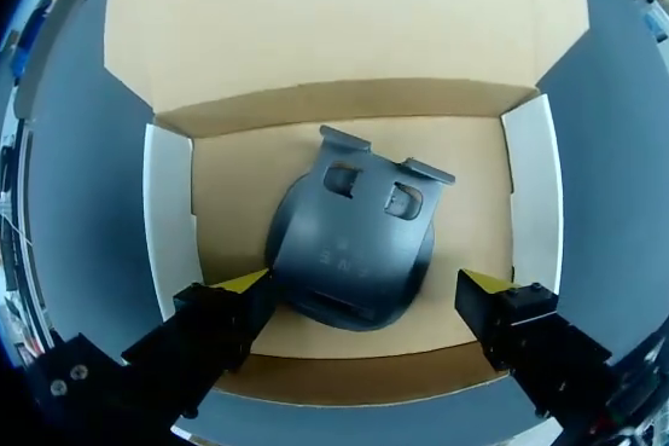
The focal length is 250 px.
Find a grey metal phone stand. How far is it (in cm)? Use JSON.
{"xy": [349, 244], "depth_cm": 11.7}
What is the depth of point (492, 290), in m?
0.077
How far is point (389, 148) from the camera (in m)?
0.137
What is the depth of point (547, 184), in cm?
10.6
